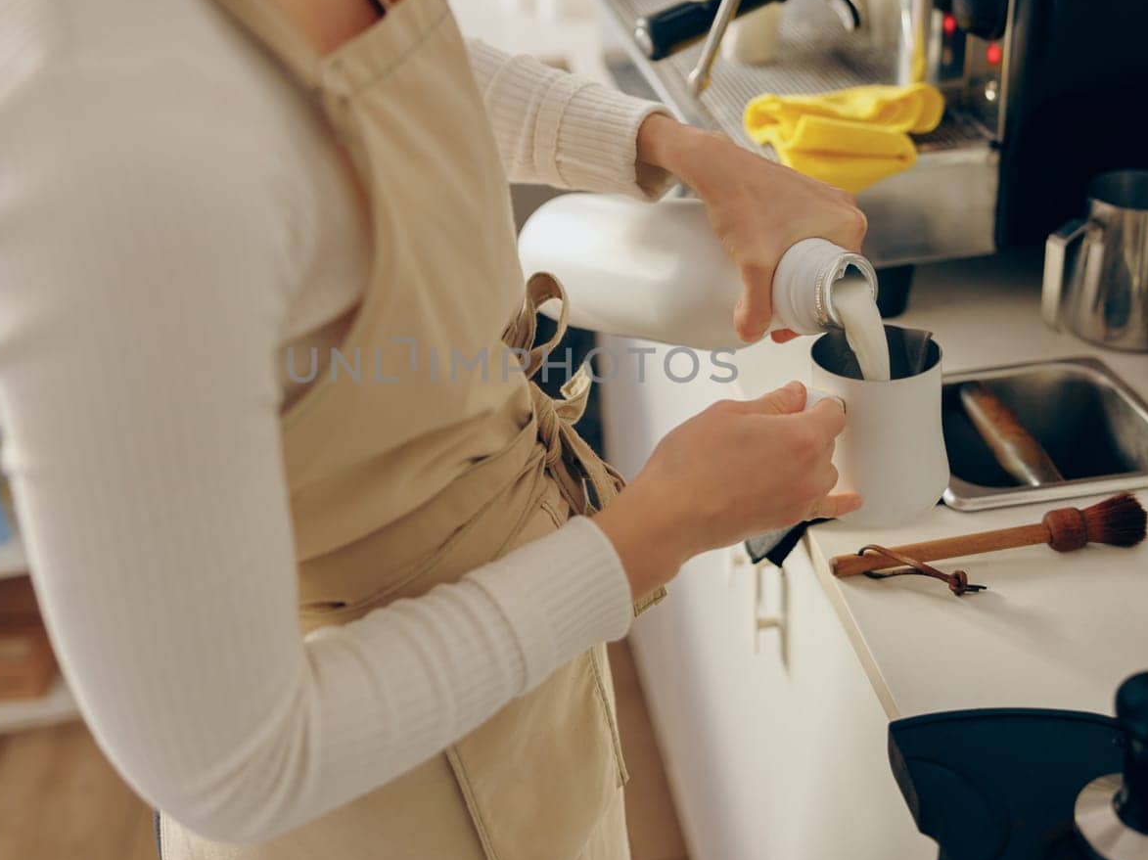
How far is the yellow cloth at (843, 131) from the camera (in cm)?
117.1
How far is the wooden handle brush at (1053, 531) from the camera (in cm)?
87.5
